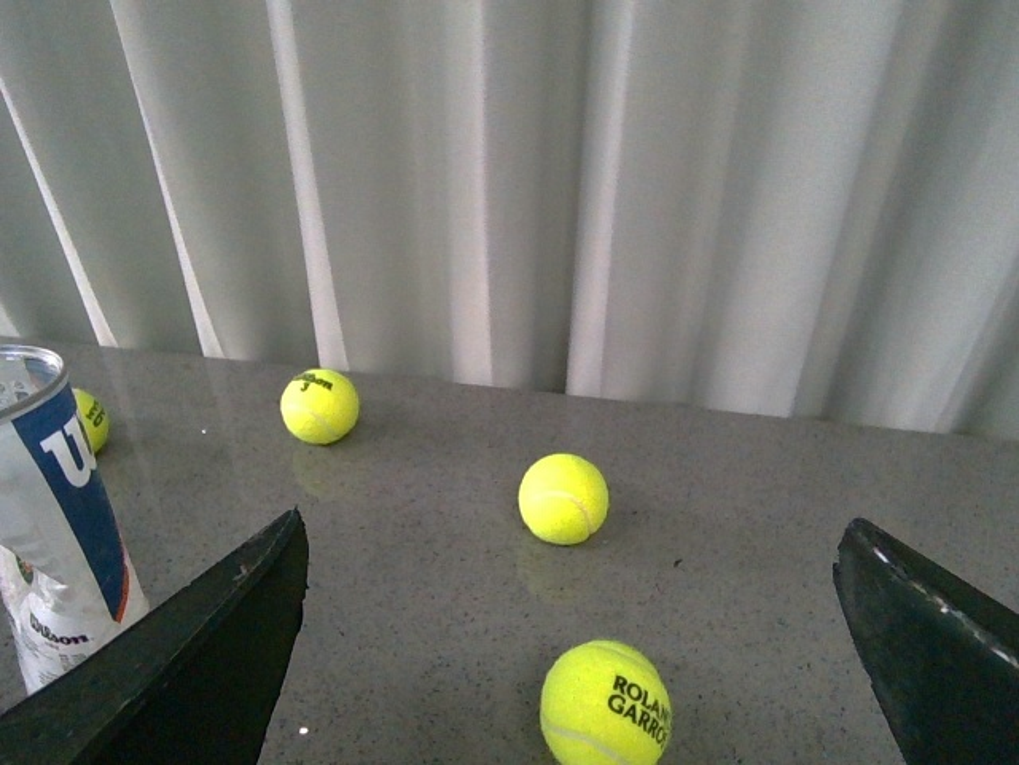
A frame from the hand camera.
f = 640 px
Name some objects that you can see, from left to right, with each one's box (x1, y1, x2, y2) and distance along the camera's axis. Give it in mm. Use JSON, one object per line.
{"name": "yellow tennis ball", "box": [73, 389, 110, 454], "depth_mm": 551}
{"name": "yellow tennis ball", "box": [280, 368, 360, 445], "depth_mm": 551}
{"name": "yellow tennis ball", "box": [517, 454, 608, 545], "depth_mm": 453}
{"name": "yellow tennis ball", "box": [540, 639, 672, 765], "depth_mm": 316}

